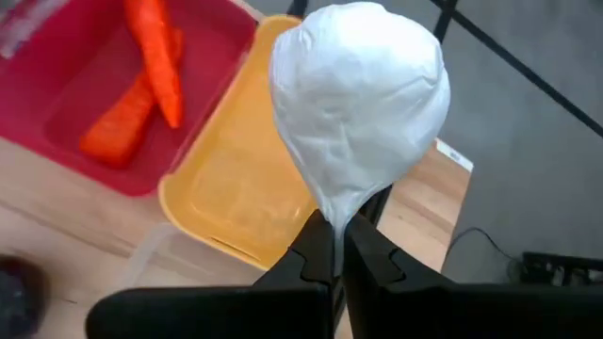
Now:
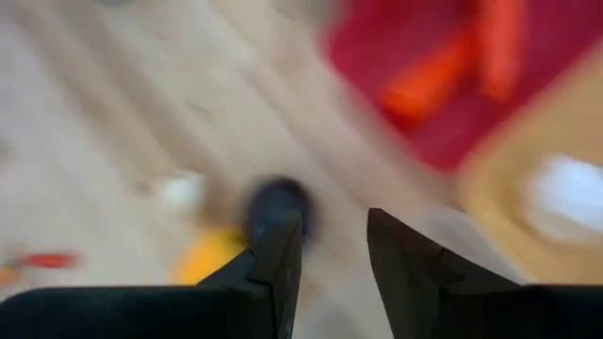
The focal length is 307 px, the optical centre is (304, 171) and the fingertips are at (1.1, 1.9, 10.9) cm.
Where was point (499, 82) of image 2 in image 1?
[169, 111]
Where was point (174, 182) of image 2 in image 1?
out of view
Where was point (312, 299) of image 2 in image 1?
out of view
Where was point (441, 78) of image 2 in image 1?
[135, 117]
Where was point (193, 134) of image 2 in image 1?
out of view
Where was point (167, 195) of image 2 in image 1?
out of view
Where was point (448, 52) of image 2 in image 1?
[135, 94]
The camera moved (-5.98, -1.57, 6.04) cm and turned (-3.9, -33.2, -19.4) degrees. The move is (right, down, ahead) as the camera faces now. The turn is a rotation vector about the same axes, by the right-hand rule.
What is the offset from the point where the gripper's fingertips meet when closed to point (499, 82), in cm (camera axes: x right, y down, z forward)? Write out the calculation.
Match in image 1: (169, 111)
Lens distortion: small
Without the rotation = (169, 111) rotated by (3.9, 33.2, 19.4) degrees = (381, 82)
Disparity in x = 381 - 499 = -118 px
Pixels from centre = 381 - 304 = 77 px
Depth = (focal length · move right - pixels from centre · move ahead) / disparity = (307 · (-5.98) - 77 · 6.04) / (-118) = (-1835.86 - 465.08) / (-118) = -2300.94 / (-118) = 19.5 cm
Right of the camera ≈ 12.6 cm
Down from the camera ≈ -5.7 cm
Offset = (right, down, depth) - fingertips = (12.6, -5.7, 19.5) - (1.1, 1.9, 10.9) = (11.5, -7.6, 8.6) cm
Between the fingers? no
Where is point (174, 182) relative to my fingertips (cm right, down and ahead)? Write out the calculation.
Match in image 1: out of view, so can't triangulate
Depth by eye ≈ 26.0 cm
Right of the camera = (x - centre x) · depth / focal length = (174 - 304) · 26.0 / 307 = -11.0 cm
Down from the camera = (y - centre y) · depth / focal length = (182 - 171) · 26.0 / 307 = 0.9 cm
Offset = (right, down, depth) - fingertips = (-11.0, 0.9, 26.0) - (1.1, 1.9, 10.9) = (-12.1, -1.0, 15.1) cm
Between the fingers? no
